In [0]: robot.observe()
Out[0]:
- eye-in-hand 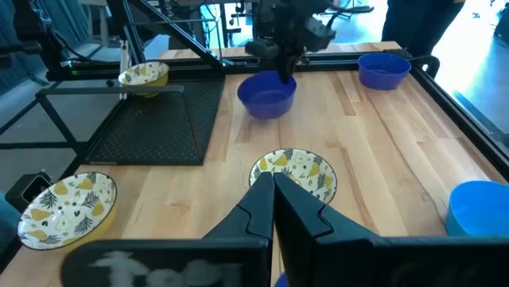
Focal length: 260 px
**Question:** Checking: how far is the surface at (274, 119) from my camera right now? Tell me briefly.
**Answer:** I'd estimate 553 mm.

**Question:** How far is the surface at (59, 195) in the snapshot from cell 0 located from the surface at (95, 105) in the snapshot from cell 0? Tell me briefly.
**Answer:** Best guess: 2231 mm.

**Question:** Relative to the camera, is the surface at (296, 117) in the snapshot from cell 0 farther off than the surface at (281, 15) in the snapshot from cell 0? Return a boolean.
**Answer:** True

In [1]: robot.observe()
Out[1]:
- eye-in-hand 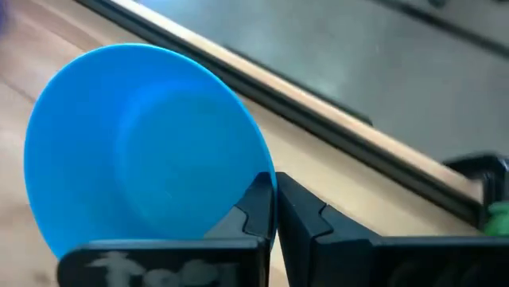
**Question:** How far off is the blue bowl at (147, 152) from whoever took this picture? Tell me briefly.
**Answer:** Maybe 149 mm.

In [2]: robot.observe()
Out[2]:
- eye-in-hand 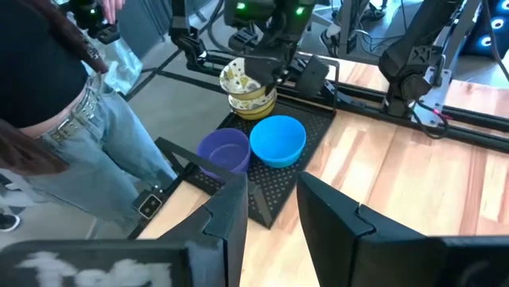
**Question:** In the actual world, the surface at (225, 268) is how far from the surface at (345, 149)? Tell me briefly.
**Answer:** ~548 mm

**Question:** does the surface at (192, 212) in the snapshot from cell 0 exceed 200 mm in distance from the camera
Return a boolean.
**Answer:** True

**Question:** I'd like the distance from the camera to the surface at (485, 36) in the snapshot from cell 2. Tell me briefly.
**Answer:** Approximately 1696 mm.

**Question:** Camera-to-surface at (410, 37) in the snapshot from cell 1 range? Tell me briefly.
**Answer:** I'd say 1311 mm.

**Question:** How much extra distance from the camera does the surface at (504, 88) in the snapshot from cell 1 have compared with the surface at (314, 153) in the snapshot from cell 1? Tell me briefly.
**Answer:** About 938 mm further away.

